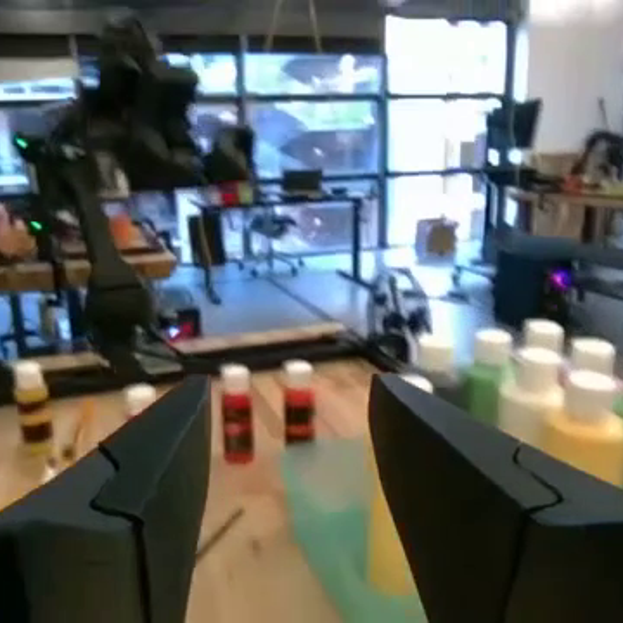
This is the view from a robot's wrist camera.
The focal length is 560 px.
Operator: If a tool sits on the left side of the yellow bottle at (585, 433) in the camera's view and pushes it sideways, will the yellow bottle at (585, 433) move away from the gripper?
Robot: yes
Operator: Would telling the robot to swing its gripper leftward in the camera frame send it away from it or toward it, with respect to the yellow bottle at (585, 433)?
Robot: away from it
